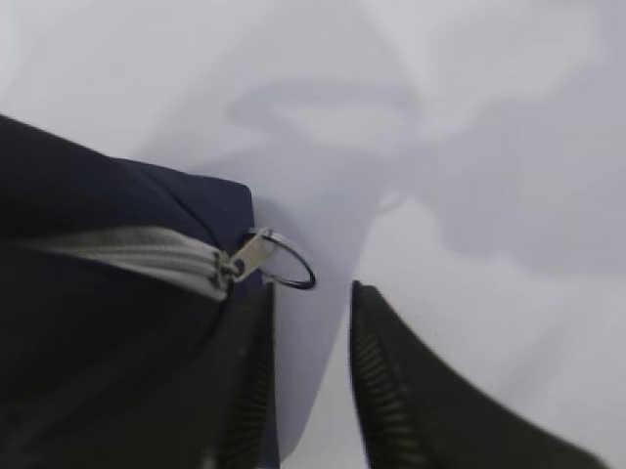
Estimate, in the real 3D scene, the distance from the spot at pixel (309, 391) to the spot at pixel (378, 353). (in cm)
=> 14 centimetres
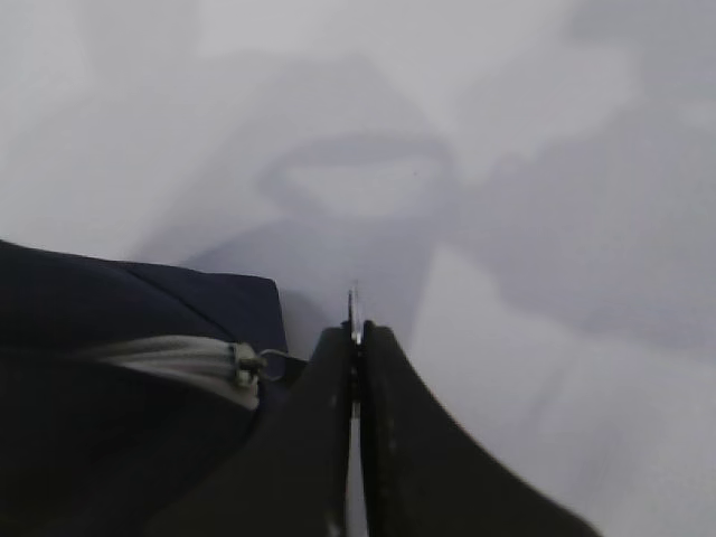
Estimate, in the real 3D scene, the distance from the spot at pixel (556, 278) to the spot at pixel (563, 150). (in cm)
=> 6 centimetres
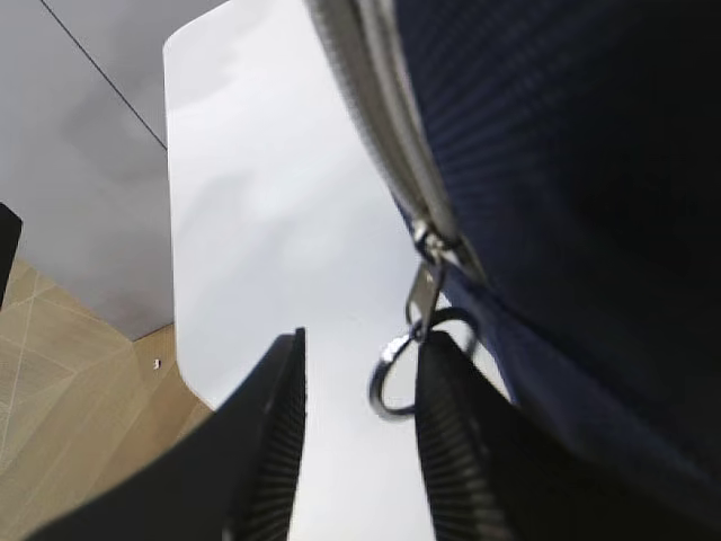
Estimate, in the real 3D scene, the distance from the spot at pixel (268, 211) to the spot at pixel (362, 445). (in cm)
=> 16 centimetres
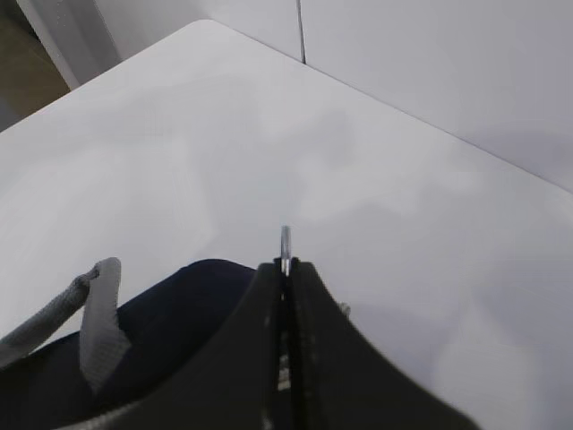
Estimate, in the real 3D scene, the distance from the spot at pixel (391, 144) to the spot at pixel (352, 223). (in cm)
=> 11 centimetres
